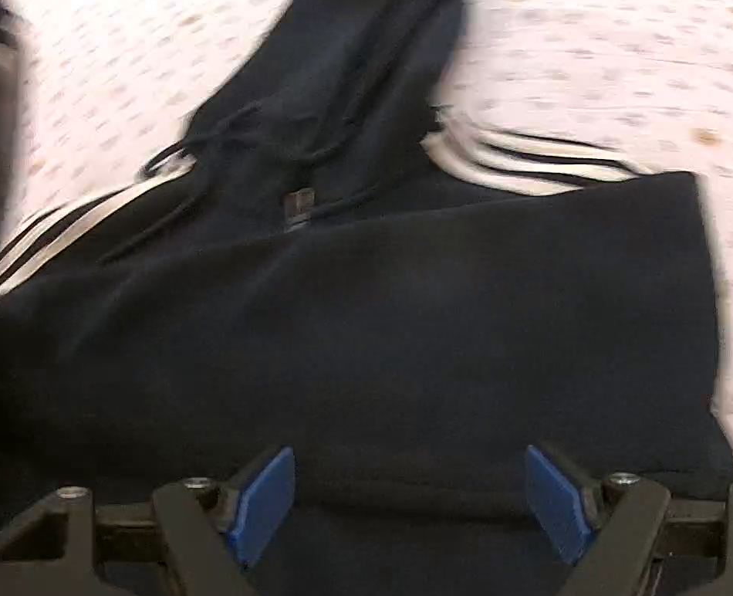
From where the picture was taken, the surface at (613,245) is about 330mm away.
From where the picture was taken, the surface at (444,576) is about 264mm away.
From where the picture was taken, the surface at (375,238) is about 365mm away.
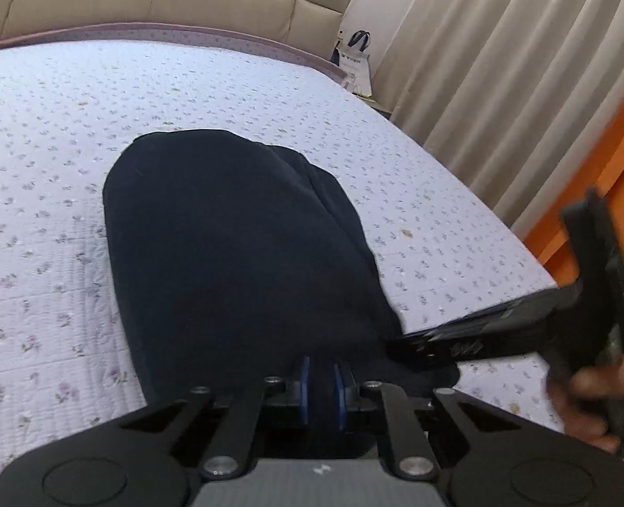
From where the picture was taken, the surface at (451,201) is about 671mm away.
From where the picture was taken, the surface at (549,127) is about 981mm away.
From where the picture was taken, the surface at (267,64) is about 1186mm away.
